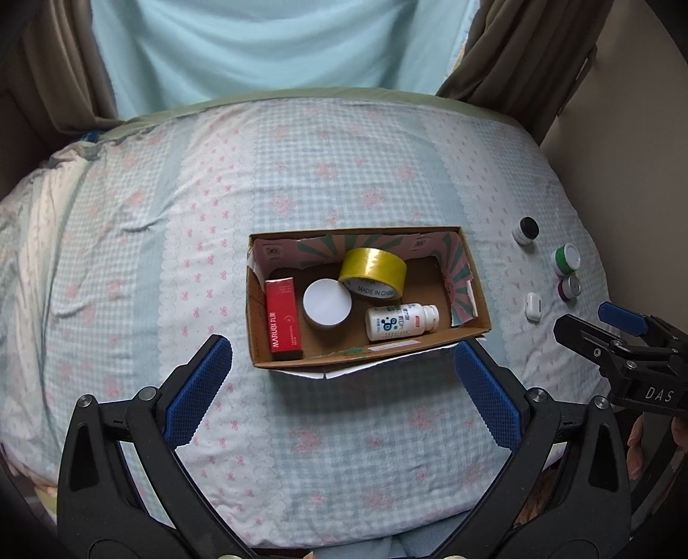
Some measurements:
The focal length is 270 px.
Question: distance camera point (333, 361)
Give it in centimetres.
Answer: 28.4 cm

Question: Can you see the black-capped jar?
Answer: Yes

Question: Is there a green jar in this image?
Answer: Yes

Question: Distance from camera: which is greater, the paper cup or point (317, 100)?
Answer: I don't see any paper cup in this image.

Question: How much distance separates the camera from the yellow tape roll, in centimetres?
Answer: 34.6 cm

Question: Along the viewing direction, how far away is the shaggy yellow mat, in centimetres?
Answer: There isn't a shaggy yellow mat in this view.

